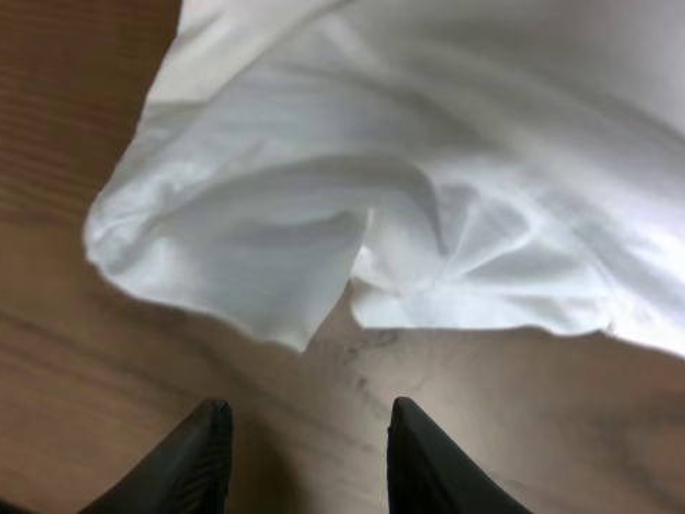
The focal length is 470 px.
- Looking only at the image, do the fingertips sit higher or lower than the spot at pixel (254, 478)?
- Higher
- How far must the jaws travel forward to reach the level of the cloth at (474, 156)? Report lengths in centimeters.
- Roughly 9.9 cm
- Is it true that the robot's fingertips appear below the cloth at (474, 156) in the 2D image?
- Yes
